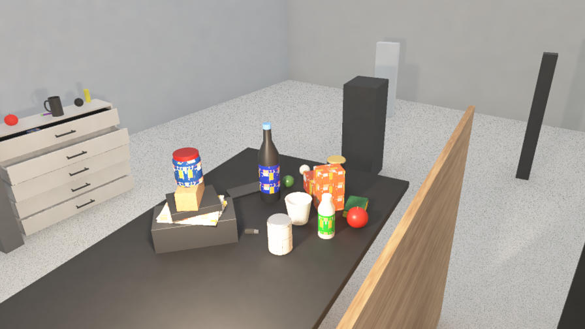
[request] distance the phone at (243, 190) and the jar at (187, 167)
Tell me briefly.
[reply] The phone at (243, 190) and the jar at (187, 167) are 0.43 m apart.
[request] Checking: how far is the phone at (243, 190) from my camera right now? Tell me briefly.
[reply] The depth of the phone at (243, 190) is 1.70 m.
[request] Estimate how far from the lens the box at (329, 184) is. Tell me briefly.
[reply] Measured from the camera, the box at (329, 184) is 1.51 m away.
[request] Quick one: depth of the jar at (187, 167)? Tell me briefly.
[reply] The jar at (187, 167) appears at a camera distance of 1.29 m.
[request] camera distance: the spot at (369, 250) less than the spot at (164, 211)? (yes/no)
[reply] No.
